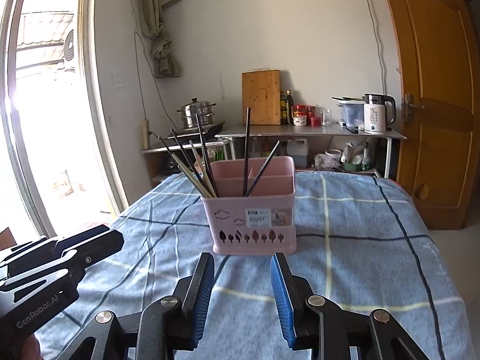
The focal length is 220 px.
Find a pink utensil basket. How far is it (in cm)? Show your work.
Pixel: (254, 224)
Edge pixels: (204, 207), (294, 205)
Apparent size = sqrt((294 - 204)^2 + (207 - 205)^2) = 90 px
True size ≈ 13.9 cm
Depth = focal length * true size / apparent size = 220 * 13.9 / 90 = 34.0 cm
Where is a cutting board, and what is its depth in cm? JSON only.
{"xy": [260, 86], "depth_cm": 151.0}
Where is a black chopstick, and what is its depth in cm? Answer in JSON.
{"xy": [251, 189], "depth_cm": 31.4}
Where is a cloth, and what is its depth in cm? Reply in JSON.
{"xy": [367, 252], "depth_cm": 32.1}
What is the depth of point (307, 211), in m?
0.463
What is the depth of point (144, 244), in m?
0.428
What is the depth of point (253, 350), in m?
0.214
